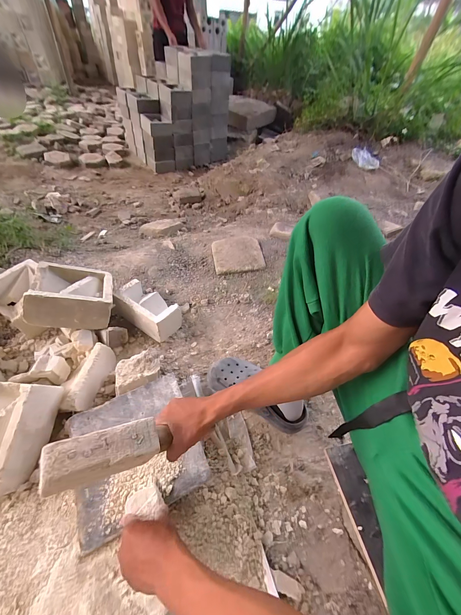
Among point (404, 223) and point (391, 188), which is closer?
point (404, 223)

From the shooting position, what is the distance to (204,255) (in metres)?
1.059

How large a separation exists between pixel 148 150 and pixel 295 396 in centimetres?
233.9

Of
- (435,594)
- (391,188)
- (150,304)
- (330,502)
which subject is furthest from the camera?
(391,188)

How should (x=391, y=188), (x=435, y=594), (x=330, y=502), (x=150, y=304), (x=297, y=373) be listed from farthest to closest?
(x=391, y=188), (x=150, y=304), (x=330, y=502), (x=297, y=373), (x=435, y=594)

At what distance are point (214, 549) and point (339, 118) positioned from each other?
2860 millimetres

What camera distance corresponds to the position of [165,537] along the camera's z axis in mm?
331

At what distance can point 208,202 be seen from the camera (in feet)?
6.210

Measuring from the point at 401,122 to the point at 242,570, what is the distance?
2.792m

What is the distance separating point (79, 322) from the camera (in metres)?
0.681

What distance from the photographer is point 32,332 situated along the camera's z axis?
75.3 centimetres

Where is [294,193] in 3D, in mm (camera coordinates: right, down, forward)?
(397, -704, 1519)

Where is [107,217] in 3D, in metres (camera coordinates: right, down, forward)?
(-0.810, -0.592, 1.620)

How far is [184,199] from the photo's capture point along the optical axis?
1.809 meters

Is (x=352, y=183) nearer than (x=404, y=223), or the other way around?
(x=404, y=223)

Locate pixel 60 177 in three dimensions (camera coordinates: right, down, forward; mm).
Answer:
(-1242, -948, 1796)

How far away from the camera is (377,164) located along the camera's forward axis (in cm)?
178.5

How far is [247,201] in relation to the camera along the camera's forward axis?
1.668 meters

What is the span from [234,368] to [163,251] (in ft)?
2.255

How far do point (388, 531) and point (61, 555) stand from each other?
505 mm

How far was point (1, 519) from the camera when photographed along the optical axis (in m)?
0.459

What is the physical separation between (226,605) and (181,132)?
2611 millimetres

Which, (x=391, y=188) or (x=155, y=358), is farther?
(x=391, y=188)
